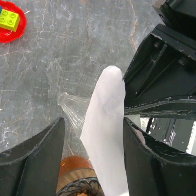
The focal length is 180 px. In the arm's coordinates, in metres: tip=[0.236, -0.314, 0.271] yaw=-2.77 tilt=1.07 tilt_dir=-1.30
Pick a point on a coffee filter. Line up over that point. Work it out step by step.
Coffee filter: pixel (103, 118)
Where the gripper would land: (90, 121)
Offset right in the picture ≈ 0.011 m
Offset up in the picture ≈ 0.002 m
Picture right, in the arm's axes = (cos(yaw), sin(yaw)) = (cos(-2.77), sin(-2.77)) = (-0.932, -0.363)
Picture up, in the arm's axes = (-sin(yaw), cos(yaw)) = (0.363, -0.932)
Move = offset right × picture right + offset up × picture up = 0.011 × (-0.932, -0.363) + 0.002 × (0.363, -0.932) = (-0.010, -0.006) m
Goal = tip + move = (0.236, -0.314) + (-0.010, -0.006) = (0.226, -0.320) m
Length of the move = √((-0.010)² + (-0.006)²) = 0.012 m
Already lined up (within 0.02 m)? 0.012 < 0.02, so yes
